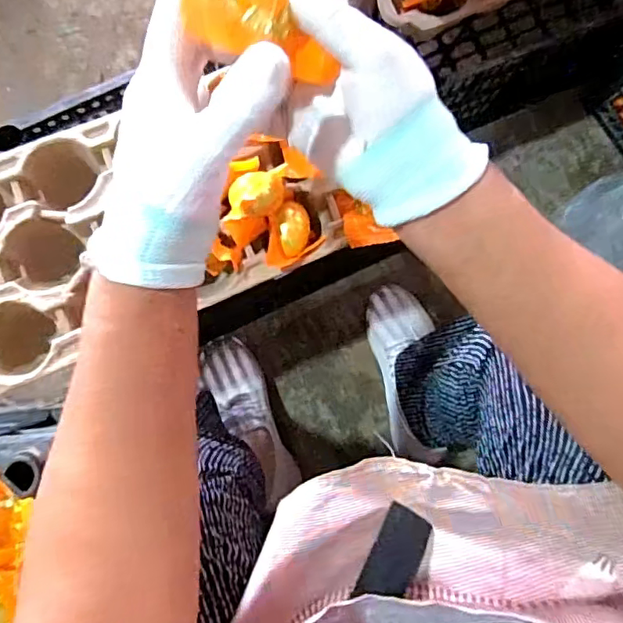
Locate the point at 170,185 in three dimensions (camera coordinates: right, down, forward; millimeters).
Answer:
(-65, -60, 244)

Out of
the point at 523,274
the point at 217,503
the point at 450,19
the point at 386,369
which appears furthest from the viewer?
the point at 386,369

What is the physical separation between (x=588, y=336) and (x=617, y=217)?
0.377 metres

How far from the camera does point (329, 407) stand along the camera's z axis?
0.832 m

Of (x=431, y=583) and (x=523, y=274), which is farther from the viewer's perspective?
(x=431, y=583)

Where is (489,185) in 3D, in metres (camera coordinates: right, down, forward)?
(0.091, -0.068, 0.280)

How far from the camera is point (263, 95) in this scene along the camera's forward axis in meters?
0.229

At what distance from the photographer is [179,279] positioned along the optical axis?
276 millimetres

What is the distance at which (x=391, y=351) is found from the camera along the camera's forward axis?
0.773 metres

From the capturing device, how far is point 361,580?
424mm

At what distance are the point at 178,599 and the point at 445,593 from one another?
201 millimetres

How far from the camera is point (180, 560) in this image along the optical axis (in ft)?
1.012

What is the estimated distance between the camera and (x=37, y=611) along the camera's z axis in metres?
0.279

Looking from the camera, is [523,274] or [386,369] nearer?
[523,274]

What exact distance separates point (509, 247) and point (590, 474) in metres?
0.173

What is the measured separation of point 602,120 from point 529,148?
117 mm

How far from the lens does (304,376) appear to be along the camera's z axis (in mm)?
837

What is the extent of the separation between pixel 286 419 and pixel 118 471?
555mm

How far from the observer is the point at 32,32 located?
84.4 centimetres

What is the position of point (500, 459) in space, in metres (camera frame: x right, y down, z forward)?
(0.135, 0.100, 0.423)

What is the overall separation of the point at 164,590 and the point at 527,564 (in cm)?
23.7

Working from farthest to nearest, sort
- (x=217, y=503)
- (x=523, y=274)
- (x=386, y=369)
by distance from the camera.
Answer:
(x=386, y=369) → (x=217, y=503) → (x=523, y=274)

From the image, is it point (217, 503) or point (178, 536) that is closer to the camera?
point (178, 536)
